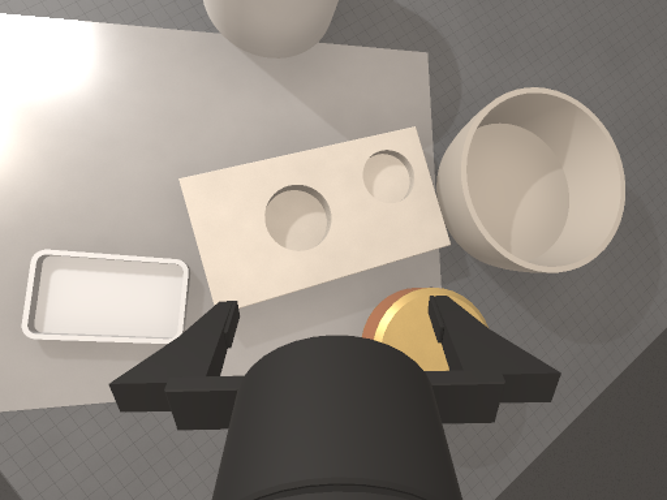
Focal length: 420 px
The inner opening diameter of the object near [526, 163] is 12 cm.
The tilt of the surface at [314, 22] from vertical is 1°.
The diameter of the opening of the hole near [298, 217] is 4 cm.
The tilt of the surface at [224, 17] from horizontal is 89°.
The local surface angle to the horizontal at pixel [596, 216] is 85°.
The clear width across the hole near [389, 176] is 4 cm.
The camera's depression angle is 77°.
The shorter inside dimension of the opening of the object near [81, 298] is 5 cm.
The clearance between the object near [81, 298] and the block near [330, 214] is 1 cm.
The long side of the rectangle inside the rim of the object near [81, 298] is 8 cm.
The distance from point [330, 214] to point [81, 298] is 16 cm.
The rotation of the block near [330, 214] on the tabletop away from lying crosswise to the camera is 17°.
